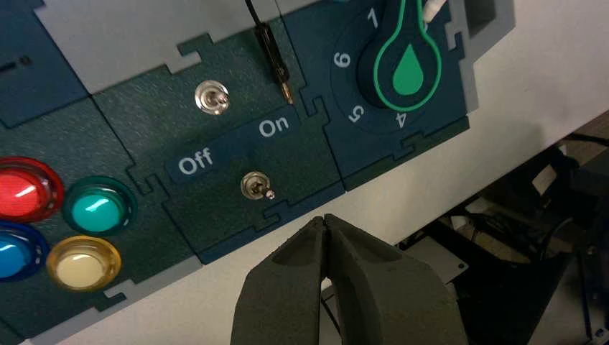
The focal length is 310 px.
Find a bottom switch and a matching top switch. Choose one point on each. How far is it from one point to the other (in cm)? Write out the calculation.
Bottom switch: pixel (253, 187), depth ≈ 17.9 cm
Matching top switch: pixel (211, 98), depth ≈ 16.0 cm
Gap across the image ≈ 5.0 cm
Depth gap = 17.9 - 16.0 = 1.9 cm
Total distance = sqrt(gap across the image^2 + depth gap^2) = sqrt(5.0^2 + 1.9^2) = 5.3 cm
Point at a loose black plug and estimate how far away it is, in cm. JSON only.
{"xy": [276, 64], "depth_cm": 14.9}
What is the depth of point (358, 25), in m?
0.172
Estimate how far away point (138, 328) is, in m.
0.285
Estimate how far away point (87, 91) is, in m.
0.143
